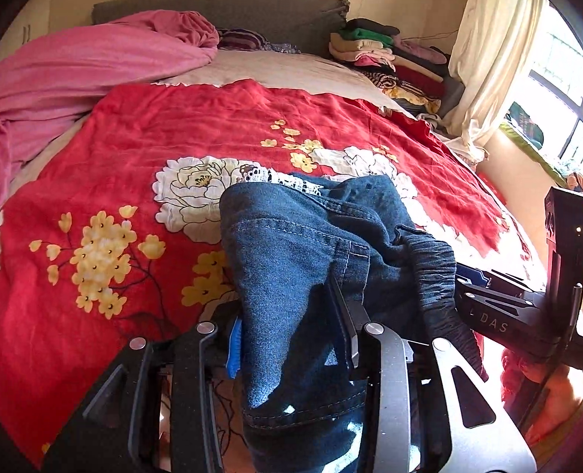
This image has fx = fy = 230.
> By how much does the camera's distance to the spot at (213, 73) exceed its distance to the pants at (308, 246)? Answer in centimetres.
45.2 cm
